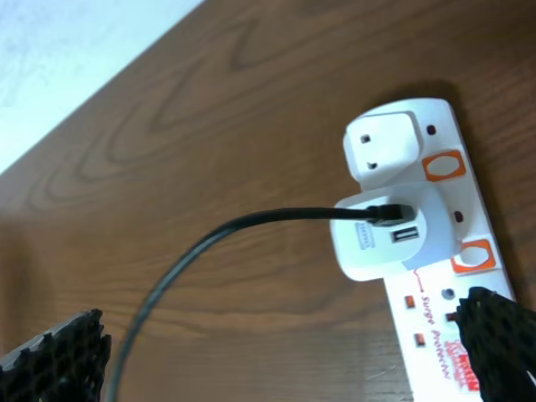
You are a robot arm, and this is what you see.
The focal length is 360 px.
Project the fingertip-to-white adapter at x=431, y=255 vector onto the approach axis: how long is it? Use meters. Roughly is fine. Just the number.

0.09

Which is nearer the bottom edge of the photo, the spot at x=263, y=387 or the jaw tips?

the spot at x=263, y=387

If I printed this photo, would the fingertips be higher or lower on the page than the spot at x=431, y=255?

lower

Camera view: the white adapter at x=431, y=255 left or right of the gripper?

right

